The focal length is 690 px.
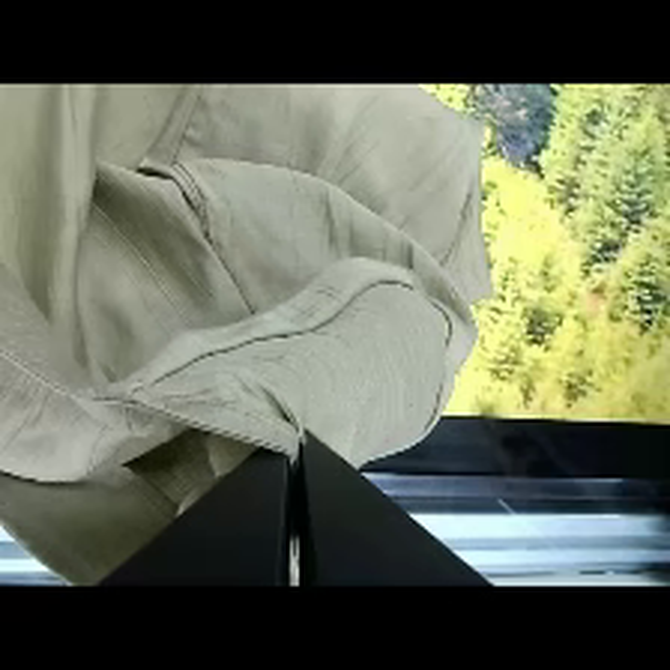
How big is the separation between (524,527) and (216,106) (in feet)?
0.99

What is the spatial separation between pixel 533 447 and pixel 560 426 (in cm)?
2.1

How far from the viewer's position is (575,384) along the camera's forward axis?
41.2 centimetres

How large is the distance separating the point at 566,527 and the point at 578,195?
0.20 metres

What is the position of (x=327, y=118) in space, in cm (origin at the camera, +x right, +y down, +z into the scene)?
(1.8, -12.6, 34.1)

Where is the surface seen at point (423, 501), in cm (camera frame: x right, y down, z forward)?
(7.9, 7.7, 40.8)

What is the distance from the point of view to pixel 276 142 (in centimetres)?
34.1

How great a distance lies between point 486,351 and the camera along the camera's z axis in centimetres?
39.7

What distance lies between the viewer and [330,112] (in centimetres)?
34.0

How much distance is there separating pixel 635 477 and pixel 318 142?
0.29 m

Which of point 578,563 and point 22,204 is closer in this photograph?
point 22,204

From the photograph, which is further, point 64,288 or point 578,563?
point 578,563

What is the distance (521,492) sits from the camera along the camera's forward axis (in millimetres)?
419

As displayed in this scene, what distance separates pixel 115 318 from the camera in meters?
0.33

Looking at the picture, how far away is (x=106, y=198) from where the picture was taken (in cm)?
32.4

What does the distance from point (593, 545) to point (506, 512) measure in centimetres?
6.7

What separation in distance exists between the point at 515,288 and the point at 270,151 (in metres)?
0.16

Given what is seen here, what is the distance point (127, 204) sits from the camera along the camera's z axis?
32.1cm

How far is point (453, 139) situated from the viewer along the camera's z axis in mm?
356

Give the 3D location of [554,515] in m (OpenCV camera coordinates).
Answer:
(0.164, 0.090, 0.427)

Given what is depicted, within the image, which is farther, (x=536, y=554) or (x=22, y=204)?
(x=536, y=554)
